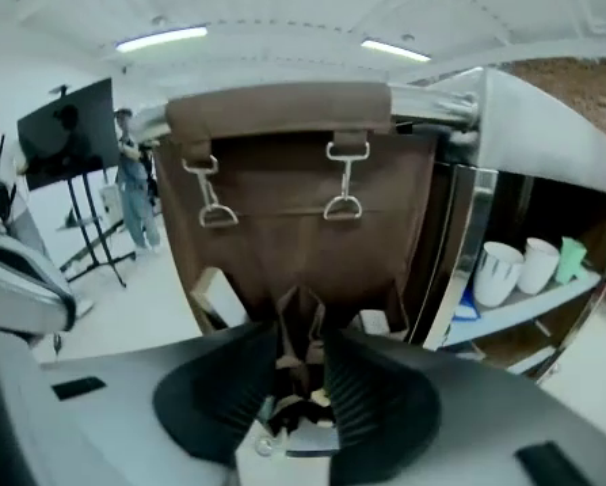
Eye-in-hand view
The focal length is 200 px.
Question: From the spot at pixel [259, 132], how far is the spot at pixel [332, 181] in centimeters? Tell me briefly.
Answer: Just about 6.3 cm.

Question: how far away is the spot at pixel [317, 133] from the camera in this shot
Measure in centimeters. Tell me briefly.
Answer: 12.9 cm.

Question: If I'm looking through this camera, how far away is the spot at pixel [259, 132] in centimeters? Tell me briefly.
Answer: Around 11.6 cm.

